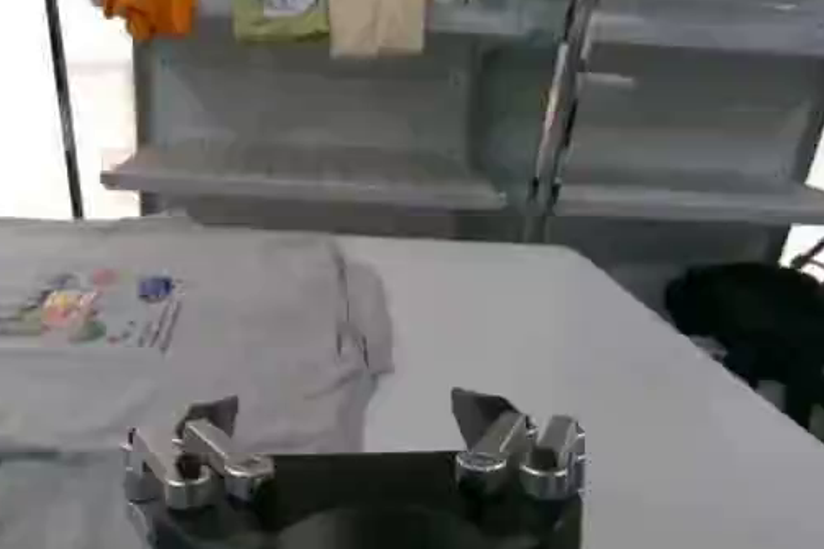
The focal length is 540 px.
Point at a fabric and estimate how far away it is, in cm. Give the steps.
Pixel: (379, 9)
Edge pixels: (330, 18), (423, 18)
Size in the image = 423 - 330 = 93 px
Physical size ≈ 18.6 cm
Depth = focal length × physical size / size in the image = 540 × 18.6 / 93 = 108.0 cm
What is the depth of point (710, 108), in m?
1.52
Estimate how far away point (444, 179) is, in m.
1.30
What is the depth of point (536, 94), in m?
1.38
